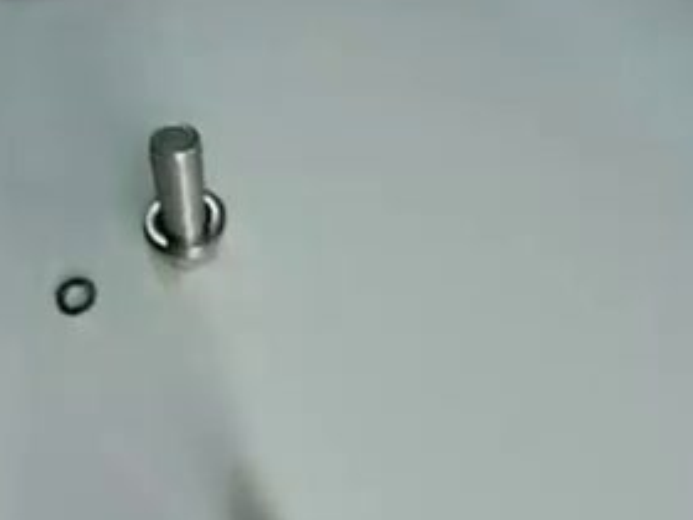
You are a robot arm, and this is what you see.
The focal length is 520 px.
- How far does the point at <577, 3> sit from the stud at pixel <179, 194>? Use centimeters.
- roughly 50.9 cm
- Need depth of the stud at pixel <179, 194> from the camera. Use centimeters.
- Around 19.3 cm.
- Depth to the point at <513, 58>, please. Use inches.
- Somewhere near 14.9 in.
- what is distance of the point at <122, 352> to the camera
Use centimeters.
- Close to 19.9 cm.
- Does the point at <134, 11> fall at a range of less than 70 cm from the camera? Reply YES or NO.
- YES
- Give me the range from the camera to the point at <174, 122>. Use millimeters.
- Around 275 mm.
